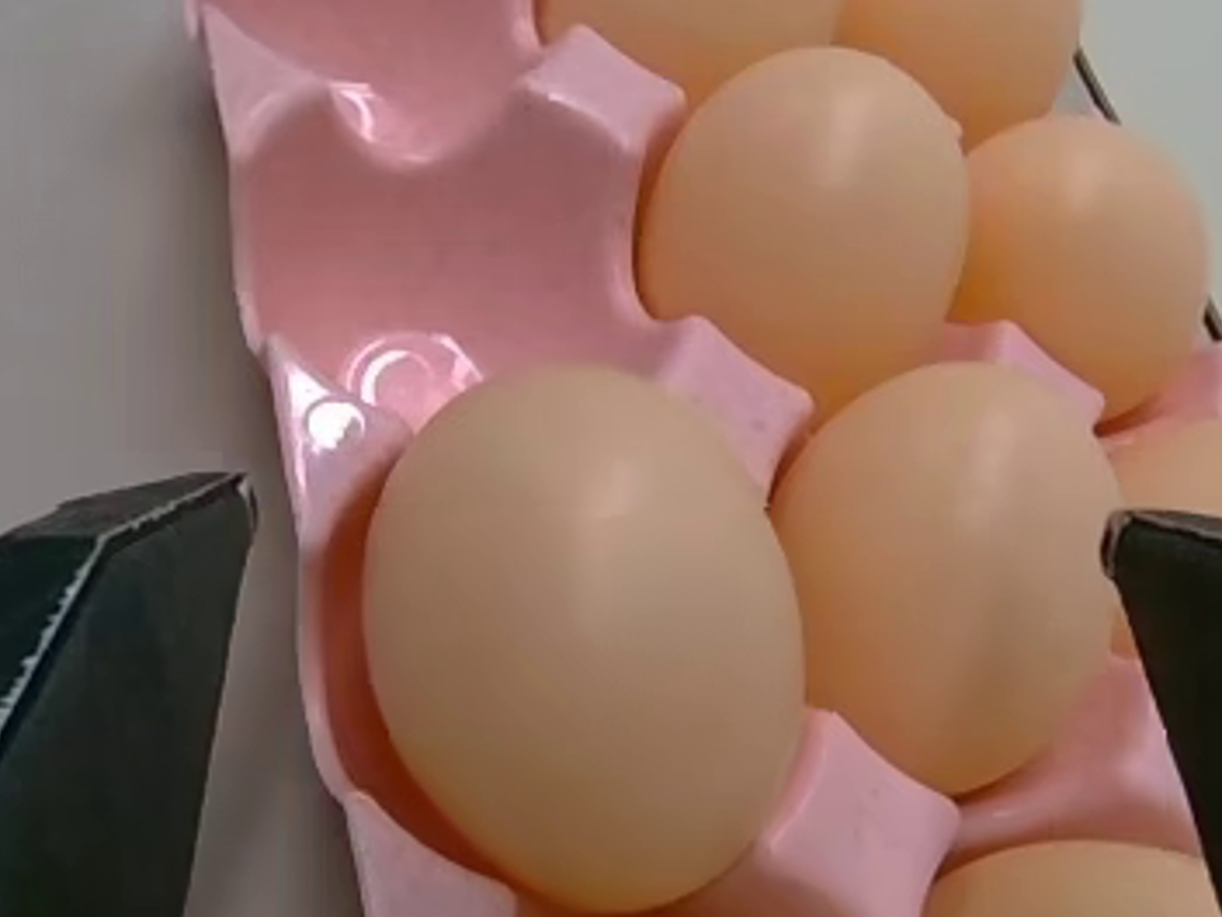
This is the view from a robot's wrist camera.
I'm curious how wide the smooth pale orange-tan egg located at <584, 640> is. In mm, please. Roughly 36 mm.
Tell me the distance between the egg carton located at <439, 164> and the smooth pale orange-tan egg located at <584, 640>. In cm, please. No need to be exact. Close to 7 cm.
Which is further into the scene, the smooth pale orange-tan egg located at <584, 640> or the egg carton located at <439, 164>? The egg carton is further.
